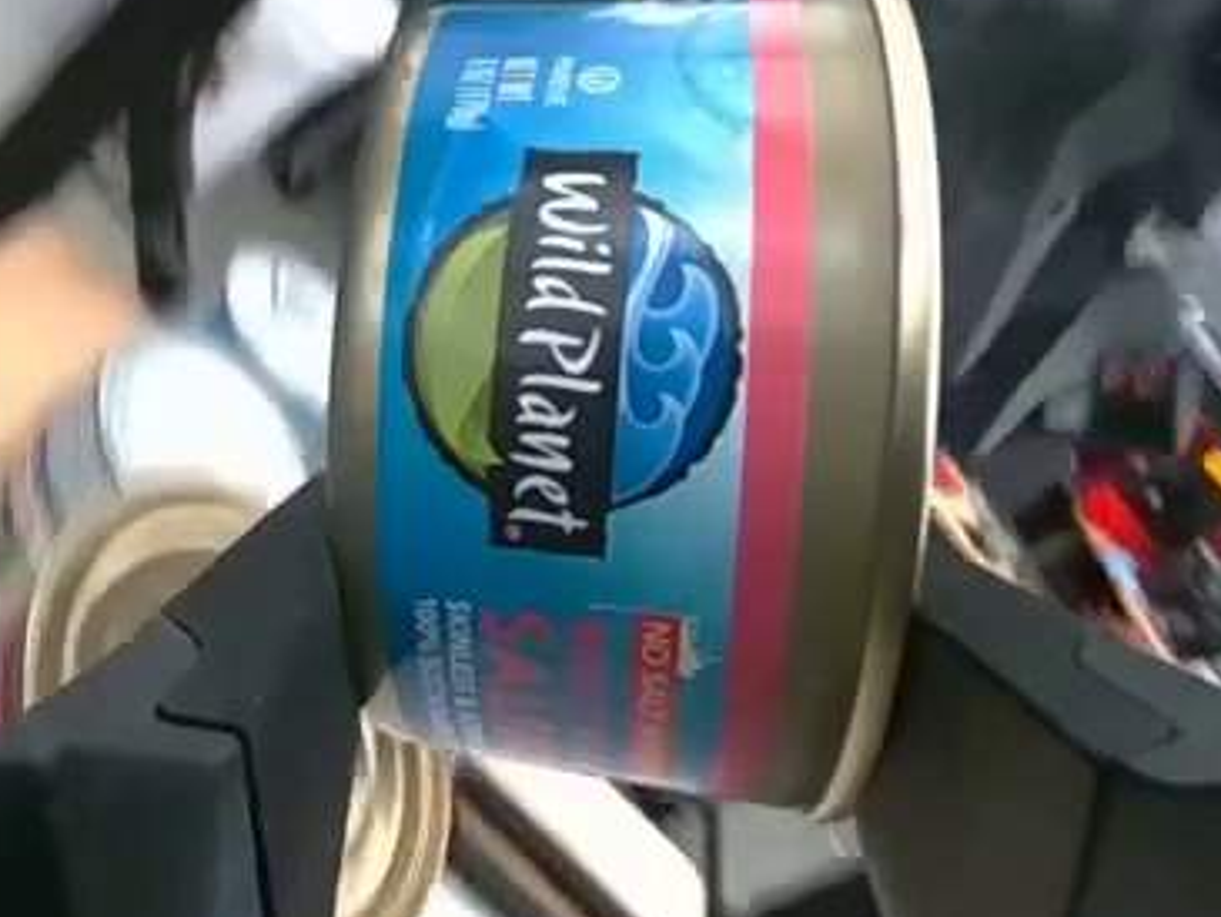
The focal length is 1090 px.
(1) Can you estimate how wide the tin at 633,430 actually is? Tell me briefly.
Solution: 5 cm or so.
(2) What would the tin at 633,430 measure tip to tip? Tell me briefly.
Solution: Around 7 cm long.
